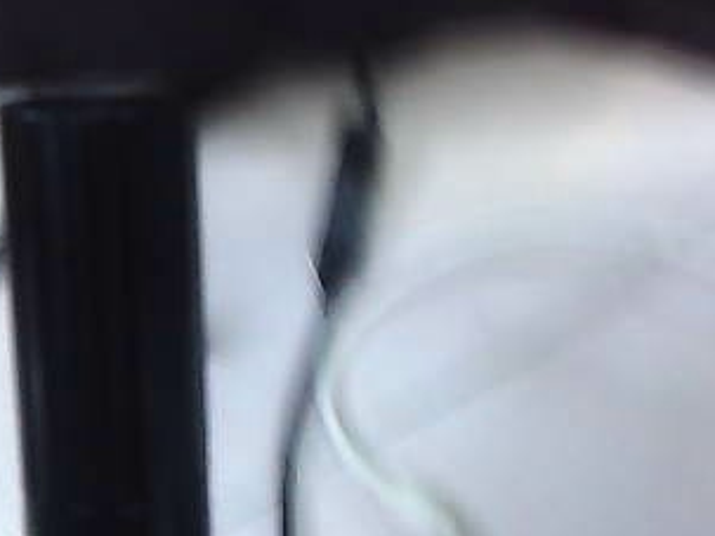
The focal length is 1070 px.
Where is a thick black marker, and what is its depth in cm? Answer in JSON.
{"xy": [100, 168], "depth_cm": 7.3}
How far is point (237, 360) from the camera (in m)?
0.404
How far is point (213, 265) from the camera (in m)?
0.444
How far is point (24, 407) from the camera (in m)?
0.080
